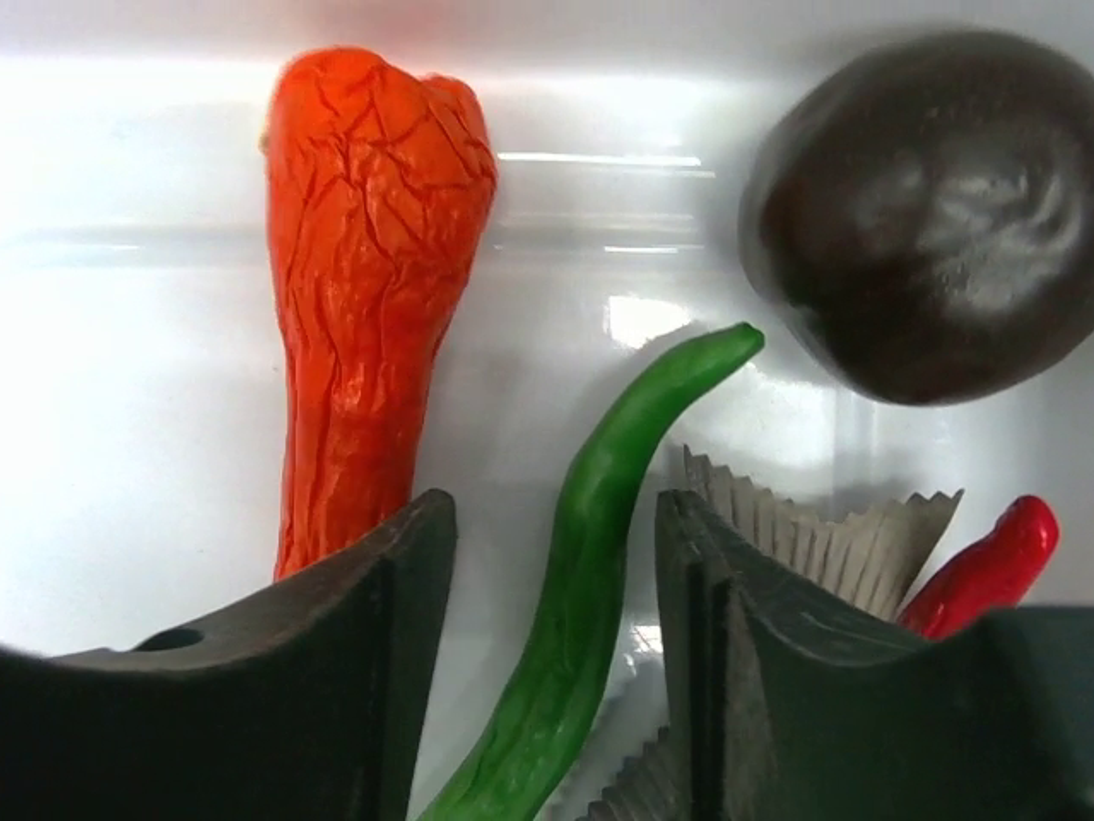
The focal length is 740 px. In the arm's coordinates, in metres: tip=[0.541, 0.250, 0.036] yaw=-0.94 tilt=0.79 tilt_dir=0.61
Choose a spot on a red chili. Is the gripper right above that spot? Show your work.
Red chili: pixel (987, 565)
Going straight down, the gripper lands at: (553, 503)
Gap right in the picture ≈ 0.075 m
Gap up in the picture ≈ -0.007 m
Picture right, in the arm's axes = (cos(yaw), sin(yaw)) = (cos(-0.94), sin(-0.94)) = (0.590, -0.808)
Picture up, in the arm's axes = (-sin(yaw), cos(yaw)) = (0.808, 0.590)
Move = gap right × picture right + gap up × picture up = 0.075 × (0.590, -0.808) + (-0.007) × (0.808, 0.590) = (0.039, -0.065) m
Target = tip + move = (0.541, 0.250) + (0.039, -0.065) = (0.580, 0.185) m
Length of the move = √(0.039² + (-0.065)²) = 0.076 m
Lined up (within 0.02 m)? 0.076 ≥ 0.02, so no
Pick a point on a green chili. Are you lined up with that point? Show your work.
Green chili: pixel (587, 582)
Going straight down, the gripper lands at: (553, 503)
Gap right in the picture ≈ 0.007 m
Gap up in the picture ≈ -0.015 m
Picture right, in the arm's axes = (cos(yaw), sin(yaw)) = (cos(-0.94), sin(-0.94)) = (0.590, -0.808)
Picture up, in the arm's axes = (-sin(yaw), cos(yaw)) = (0.808, 0.590)
Move = gap right × picture right + gap up × picture up = 0.007 × (0.590, -0.808) + (-0.015) × (0.808, 0.590) = (-0.008, -0.015) m
Target = tip + move = (0.541, 0.250) + (-0.008, -0.015) = (0.533, 0.235) m
Length of the move = √((-0.008)² + (-0.015)²) = 0.017 m
Lined up (within 0.02 m)? 0.017 < 0.02, so yes
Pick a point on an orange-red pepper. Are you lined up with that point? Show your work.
Orange-red pepper: pixel (356, 291)
Going straight down, the gripper lands at: (553, 503)
Gap right in the picture ≈ -0.030 m
Gap up in the picture ≈ 0.039 m
Picture right, in the arm's axes = (cos(yaw), sin(yaw)) = (cos(-0.94), sin(-0.94)) = (0.590, -0.808)
Picture up, in the arm's axes = (-sin(yaw), cos(yaw)) = (0.808, 0.590)
Move = gap right × picture right + gap up × picture up = -0.030 × (0.590, -0.808) + 0.039 × (0.808, 0.590) = (0.014, 0.047) m
Target = tip + move = (0.541, 0.250) + (0.014, 0.047) = (0.555, 0.297) m
Length of the move = √(0.014² + 0.047²) = 0.049 m
Lined up (within 0.02 m)? 0.049 ≥ 0.02, so no
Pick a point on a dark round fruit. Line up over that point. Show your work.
Dark round fruit: pixel (946, 214)
Going straight down, the gripper lands at: (553, 503)
Gap right in the picture ≈ 0.058 m
Gap up in the picture ≈ 0.051 m
Picture right, in the arm's axes = (cos(yaw), sin(yaw)) = (cos(-0.94), sin(-0.94)) = (0.590, -0.808)
Picture up, in the arm's axes = (-sin(yaw), cos(yaw)) = (0.808, 0.590)
Move = gap right × picture right + gap up × picture up = 0.058 × (0.590, -0.808) + 0.051 × (0.808, 0.590) = (0.075, -0.017) m
Target = tip + move = (0.541, 0.250) + (0.075, -0.017) = (0.616, 0.233) m
Length of the move = √(0.075² + (-0.017)²) = 0.077 m
Lined up already (within 0.02 m)? 0.077 ≥ 0.02, so no
